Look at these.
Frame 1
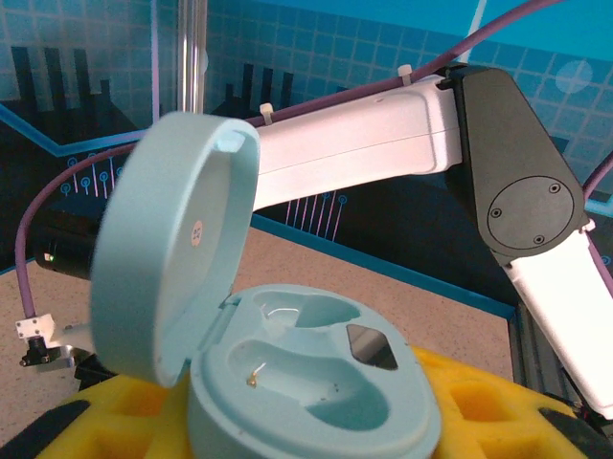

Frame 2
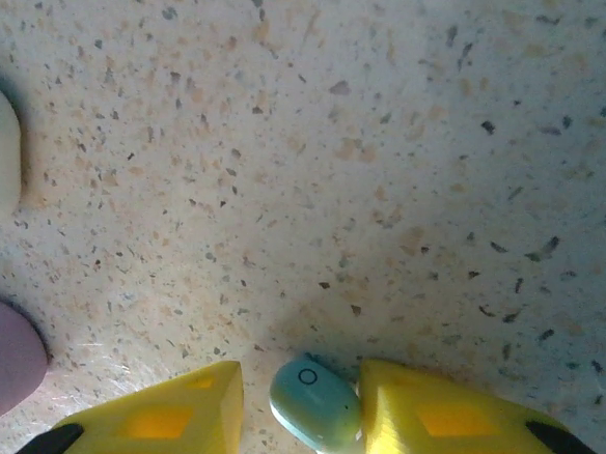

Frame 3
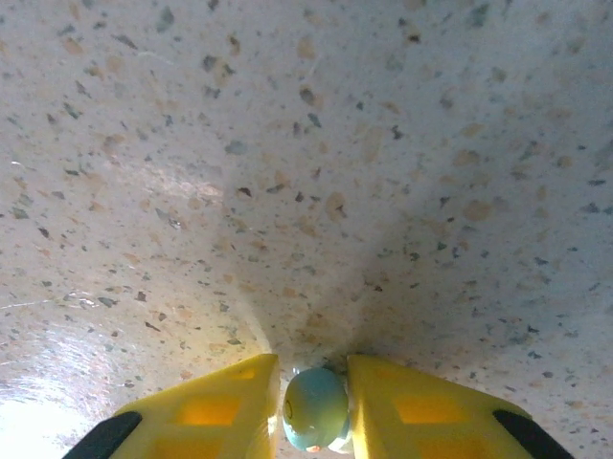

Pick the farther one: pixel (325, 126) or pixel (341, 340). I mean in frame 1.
pixel (325, 126)
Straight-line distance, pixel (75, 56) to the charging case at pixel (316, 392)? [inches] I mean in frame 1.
26.2
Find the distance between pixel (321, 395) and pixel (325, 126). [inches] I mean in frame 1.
7.9
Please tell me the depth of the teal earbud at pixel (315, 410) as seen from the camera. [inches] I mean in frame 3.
3.2
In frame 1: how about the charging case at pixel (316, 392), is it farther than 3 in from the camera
no
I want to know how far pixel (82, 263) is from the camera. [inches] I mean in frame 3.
3.3
